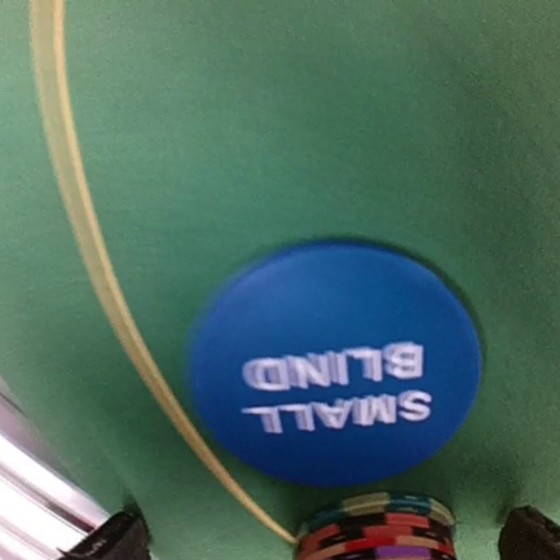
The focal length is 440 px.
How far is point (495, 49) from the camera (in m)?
0.053
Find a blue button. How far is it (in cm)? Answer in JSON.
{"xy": [335, 356], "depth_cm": 6.9}
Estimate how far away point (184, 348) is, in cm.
7.3
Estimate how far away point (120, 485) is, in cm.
8.8
